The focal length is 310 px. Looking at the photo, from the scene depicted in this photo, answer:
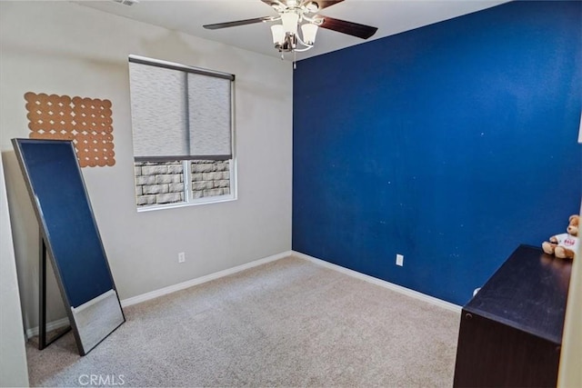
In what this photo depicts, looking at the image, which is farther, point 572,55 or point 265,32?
point 265,32

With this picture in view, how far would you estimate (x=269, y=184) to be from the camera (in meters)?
3.94

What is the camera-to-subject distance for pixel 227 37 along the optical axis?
309 cm

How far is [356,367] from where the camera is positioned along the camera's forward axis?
2.09m

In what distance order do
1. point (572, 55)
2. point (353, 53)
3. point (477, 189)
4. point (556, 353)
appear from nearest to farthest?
point (556, 353) → point (572, 55) → point (477, 189) → point (353, 53)

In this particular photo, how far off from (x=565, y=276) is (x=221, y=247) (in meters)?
2.95

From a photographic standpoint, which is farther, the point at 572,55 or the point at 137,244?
the point at 137,244

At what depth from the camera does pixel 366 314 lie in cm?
275

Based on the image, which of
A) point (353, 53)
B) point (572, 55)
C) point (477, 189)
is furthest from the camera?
point (353, 53)

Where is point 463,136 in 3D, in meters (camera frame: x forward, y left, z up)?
(2.64, -1.47, 0.49)

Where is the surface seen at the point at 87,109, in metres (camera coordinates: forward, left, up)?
(2.51, 1.65, 0.69)

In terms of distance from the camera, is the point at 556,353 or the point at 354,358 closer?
the point at 556,353

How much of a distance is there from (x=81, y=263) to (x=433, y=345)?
268cm

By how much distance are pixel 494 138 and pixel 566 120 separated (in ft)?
1.43

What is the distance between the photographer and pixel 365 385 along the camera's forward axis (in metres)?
1.92

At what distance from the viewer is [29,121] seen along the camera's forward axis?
2.26 meters

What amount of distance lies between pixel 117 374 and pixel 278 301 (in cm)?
141

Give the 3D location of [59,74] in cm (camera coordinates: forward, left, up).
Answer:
(237, 177, 91)

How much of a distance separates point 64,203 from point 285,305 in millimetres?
1979

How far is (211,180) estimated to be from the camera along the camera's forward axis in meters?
3.52

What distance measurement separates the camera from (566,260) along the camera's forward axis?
1960 mm

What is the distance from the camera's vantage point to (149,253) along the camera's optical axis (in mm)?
3000

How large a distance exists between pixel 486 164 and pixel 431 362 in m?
1.58
